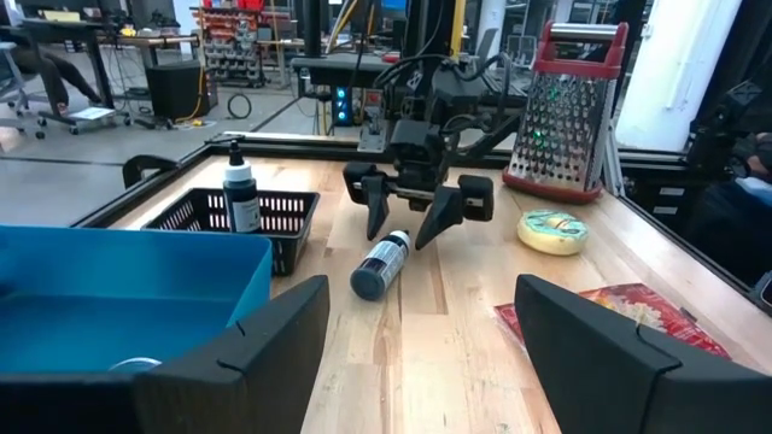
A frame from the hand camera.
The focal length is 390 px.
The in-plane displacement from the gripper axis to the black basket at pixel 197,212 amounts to 23.8 centimeters left and 9.2 centimeters down.
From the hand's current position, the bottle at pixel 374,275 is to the left.
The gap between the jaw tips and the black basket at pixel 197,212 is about 42.2 centimeters.
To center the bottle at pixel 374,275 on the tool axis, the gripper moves 2.5 centimeters left and 11.3 centimeters down.
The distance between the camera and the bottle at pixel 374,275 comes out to 35.8 centimeters.
